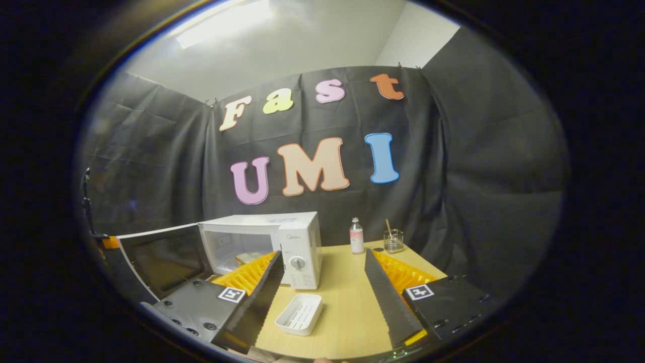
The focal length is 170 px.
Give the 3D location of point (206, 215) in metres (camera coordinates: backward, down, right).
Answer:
(-0.955, 0.254, -0.862)

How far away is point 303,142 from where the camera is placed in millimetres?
906

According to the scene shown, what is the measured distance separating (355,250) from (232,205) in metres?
0.806

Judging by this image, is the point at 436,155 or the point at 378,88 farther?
the point at 378,88

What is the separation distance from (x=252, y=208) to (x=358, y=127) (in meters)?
0.842

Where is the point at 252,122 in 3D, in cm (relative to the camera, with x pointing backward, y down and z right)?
(-97.0, -49.2, -48.8)

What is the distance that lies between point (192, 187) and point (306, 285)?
1.069 m

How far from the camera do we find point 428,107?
0.776 m

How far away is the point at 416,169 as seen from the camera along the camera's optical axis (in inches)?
31.46

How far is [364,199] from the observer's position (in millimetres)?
850

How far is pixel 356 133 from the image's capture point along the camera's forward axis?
2.874 ft

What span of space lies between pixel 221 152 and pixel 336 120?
2.746 ft

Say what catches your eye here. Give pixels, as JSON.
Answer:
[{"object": "table", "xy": [347, 307]}]

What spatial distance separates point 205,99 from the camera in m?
1.101

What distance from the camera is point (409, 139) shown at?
830mm

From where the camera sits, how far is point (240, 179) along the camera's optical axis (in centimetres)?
93.4

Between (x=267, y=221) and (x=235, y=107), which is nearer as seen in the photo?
(x=267, y=221)

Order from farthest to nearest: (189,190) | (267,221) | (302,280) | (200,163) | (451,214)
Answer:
(200,163)
(189,190)
(451,214)
(267,221)
(302,280)
